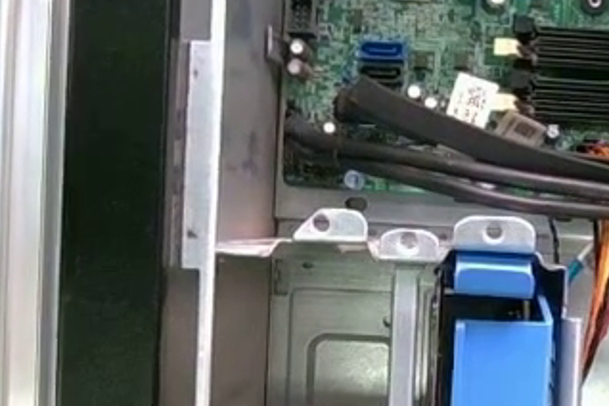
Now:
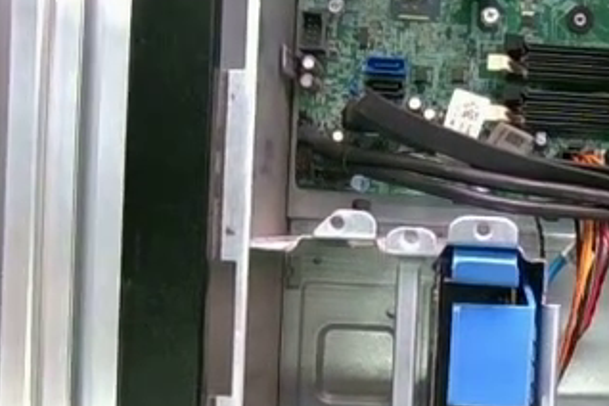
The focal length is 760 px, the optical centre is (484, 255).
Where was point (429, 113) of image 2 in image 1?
[431, 103]
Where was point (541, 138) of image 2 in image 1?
[552, 130]
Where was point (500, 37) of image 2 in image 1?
[508, 20]
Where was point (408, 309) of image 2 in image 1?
[406, 320]
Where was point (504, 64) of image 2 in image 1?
[512, 48]
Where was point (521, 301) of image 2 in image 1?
[536, 315]
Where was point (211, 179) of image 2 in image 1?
[168, 171]
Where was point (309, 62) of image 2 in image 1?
[297, 46]
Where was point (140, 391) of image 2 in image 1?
out of view
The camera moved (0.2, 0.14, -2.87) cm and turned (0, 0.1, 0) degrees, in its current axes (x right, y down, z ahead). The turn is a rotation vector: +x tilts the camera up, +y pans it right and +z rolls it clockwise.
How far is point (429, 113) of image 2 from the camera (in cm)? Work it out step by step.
Same point in image 1: (431, 103)
Lens distortion: small
Corrected for the turn = (431, 103) rotated by (0, -0.1, 0) degrees = (430, 103)
Parallax in y = 103 − 113 = -10 px
Pixels from centre = 103 − 255 = -152 px
Depth = (focal length × move down − pixels from centre × move ahead) ÷ parallax = (760 × 0.14 − (-152) × (-2.87)) ÷ (-10) = (106.4 − 436.24) ÷ (-10) = -329.84 ÷ (-10) = 33.0 cm
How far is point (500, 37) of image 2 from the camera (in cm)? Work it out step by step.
Same point in image 1: (508, 20)
Lens distortion: small
Corrected for the turn = (508, 20) rotated by (0, -0.1, 0) degrees = (507, 20)
Parallax in y = 20 − 37 = -17 px
Pixels from centre = 20 − 255 = -235 px
Depth = (focal length × move down − pixels from centre × move ahead) ÷ parallax = (760 × 0.14 − (-235) × (-2.87)) ÷ (-17) = (106.4 − 674.45) ÷ (-17) = -568.05 ÷ (-17) = 33.4 cm
